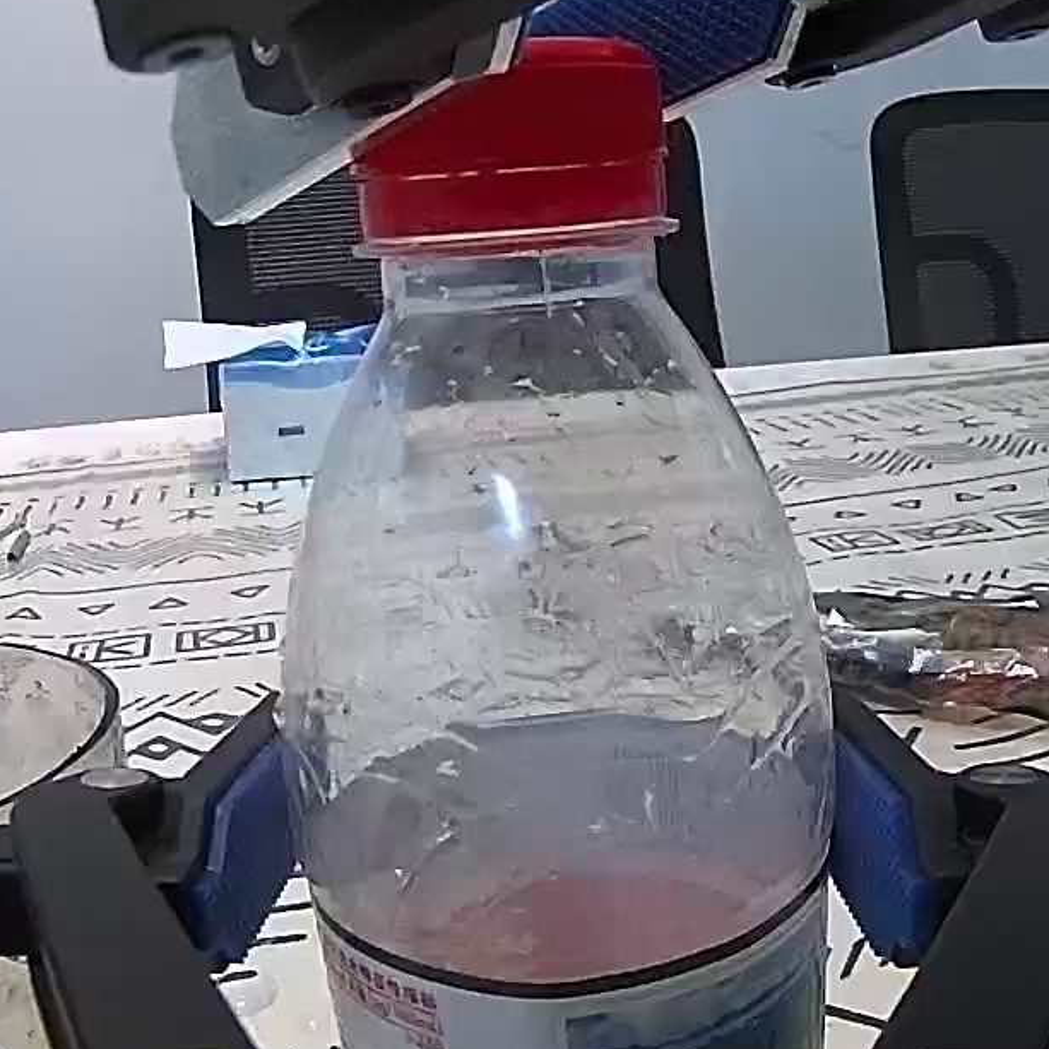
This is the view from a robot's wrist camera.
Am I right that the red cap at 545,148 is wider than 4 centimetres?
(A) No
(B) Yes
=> (A)
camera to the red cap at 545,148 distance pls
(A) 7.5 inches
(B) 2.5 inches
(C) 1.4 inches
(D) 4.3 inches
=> (D)
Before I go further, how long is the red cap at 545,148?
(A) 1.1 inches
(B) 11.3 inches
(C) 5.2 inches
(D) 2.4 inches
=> (A)
